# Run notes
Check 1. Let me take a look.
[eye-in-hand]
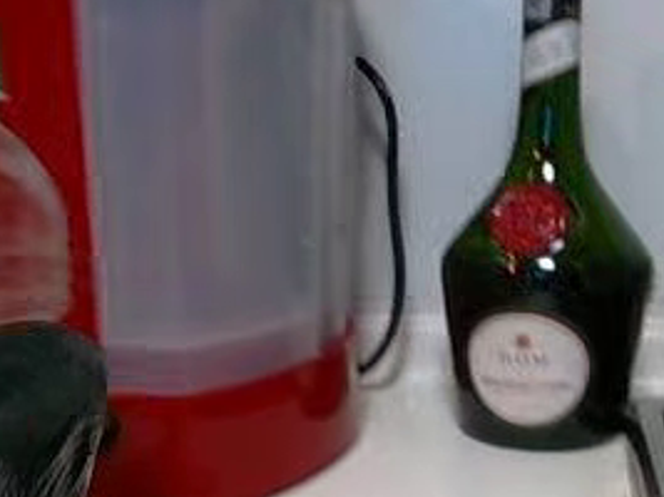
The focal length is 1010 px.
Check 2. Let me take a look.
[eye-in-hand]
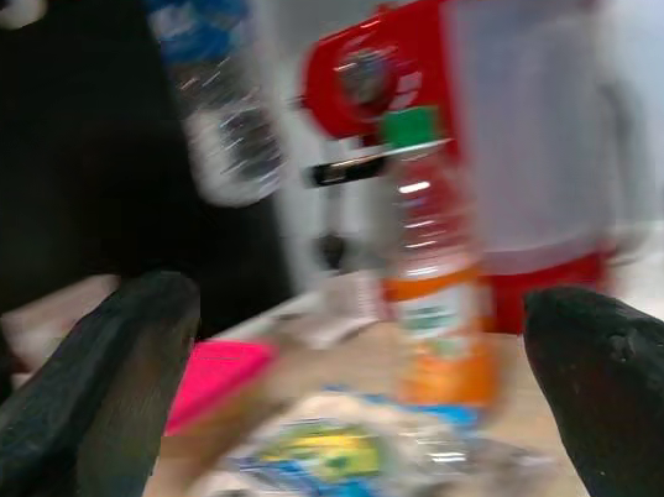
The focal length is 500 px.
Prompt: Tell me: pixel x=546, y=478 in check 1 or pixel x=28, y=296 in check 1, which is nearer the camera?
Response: pixel x=28, y=296 in check 1

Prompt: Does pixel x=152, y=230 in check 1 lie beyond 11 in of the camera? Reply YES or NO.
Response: YES

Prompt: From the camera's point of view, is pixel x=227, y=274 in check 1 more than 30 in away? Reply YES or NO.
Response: NO

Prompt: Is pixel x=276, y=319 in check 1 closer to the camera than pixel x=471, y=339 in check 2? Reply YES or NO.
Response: NO

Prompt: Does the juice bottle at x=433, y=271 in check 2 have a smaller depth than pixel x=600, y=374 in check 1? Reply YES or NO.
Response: YES

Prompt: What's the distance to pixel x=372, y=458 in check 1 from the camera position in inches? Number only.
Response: 18.0

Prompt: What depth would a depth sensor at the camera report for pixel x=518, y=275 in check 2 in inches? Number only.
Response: 15.3

